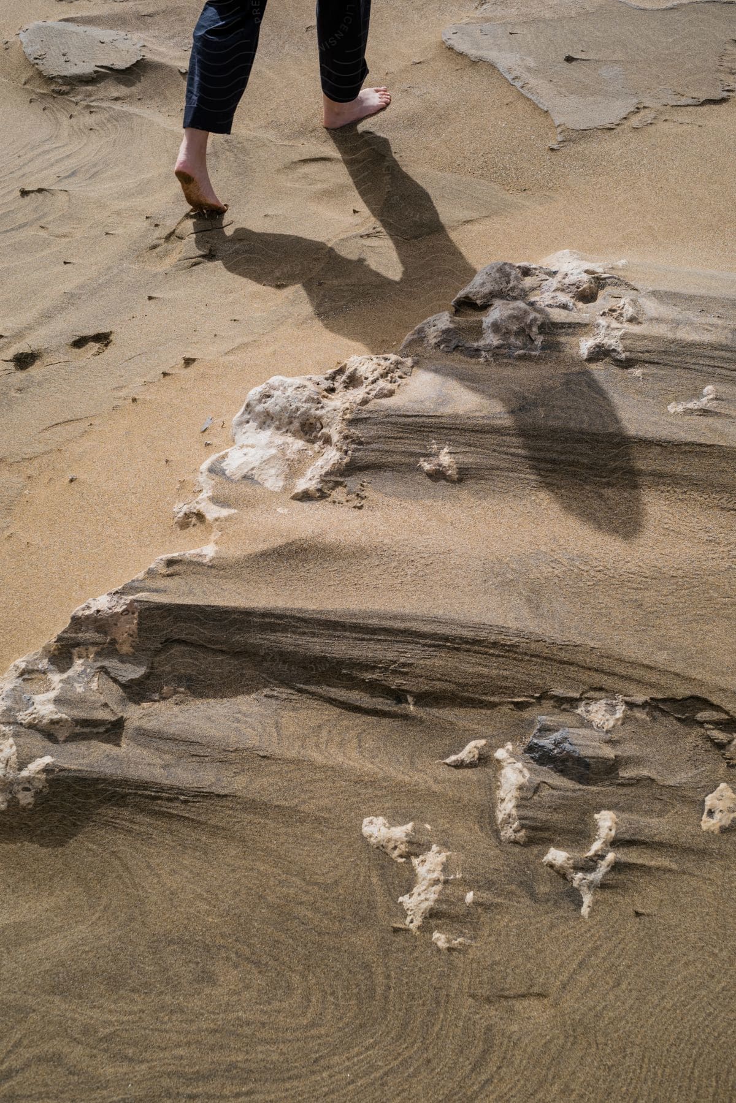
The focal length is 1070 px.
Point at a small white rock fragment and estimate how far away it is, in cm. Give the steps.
Position in the image: (594, 852)
Endpoints: (581, 913), (611, 812)
Size in pixels = √((611 − 581)² + (913 − 812)²) = 105 px
Real size ≈ 23.3 cm
Depth = focal length × real size / size in pixels = 1070 × 23.3 / 105 = 237.4 cm
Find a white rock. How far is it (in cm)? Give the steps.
Position in the image: (296, 432)
Endpoints: (176, 518), (404, 358)
Size in pixels = √((404 − 176)² + (518 − 358)²) = 279 px
Real size ≈ 77.2 cm
Depth = focal length × real size / size in pixels = 1070 × 77.2 / 279 = 296.1 cm
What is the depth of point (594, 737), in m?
2.44
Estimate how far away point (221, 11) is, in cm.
383.8
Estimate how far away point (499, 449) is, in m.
2.84
